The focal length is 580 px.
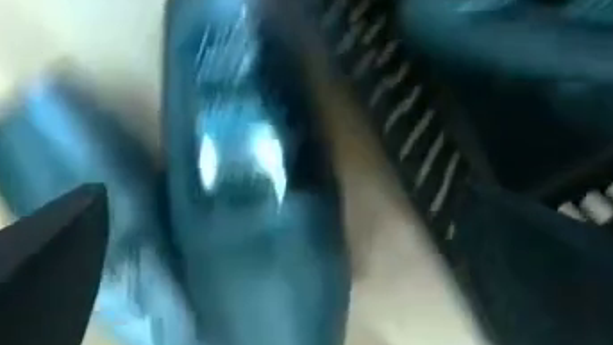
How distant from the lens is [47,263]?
7.7cm

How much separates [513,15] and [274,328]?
0.315 feet

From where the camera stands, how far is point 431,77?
0.161 m

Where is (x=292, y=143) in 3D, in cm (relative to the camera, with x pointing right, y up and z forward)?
(-0.4, 0.7, 14.7)

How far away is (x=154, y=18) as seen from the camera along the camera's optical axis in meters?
0.174

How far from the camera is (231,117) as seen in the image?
0.144 meters

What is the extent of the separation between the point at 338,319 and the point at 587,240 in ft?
0.297

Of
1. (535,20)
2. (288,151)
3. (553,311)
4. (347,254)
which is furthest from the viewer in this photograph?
(347,254)

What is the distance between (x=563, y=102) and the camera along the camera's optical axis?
15.9 centimetres

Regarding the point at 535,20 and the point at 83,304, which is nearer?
the point at 83,304

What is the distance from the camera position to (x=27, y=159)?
0.152m

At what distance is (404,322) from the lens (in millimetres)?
180

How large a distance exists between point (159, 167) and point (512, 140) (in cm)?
10.2

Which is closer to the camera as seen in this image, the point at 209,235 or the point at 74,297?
the point at 74,297

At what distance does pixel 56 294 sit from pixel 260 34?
3.42 inches

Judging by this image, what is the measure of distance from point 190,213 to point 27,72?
0.086 meters

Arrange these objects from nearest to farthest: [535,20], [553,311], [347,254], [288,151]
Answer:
1. [553,311]
2. [535,20]
3. [288,151]
4. [347,254]

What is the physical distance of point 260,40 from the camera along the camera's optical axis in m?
0.145

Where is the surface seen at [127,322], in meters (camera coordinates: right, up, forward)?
(-0.051, -0.043, 0.165)

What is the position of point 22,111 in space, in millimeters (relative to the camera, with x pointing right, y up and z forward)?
(-78, 16, 151)

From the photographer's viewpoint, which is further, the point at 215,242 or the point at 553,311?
the point at 215,242

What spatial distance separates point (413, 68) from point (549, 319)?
0.085 meters

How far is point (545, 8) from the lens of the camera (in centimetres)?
11.1
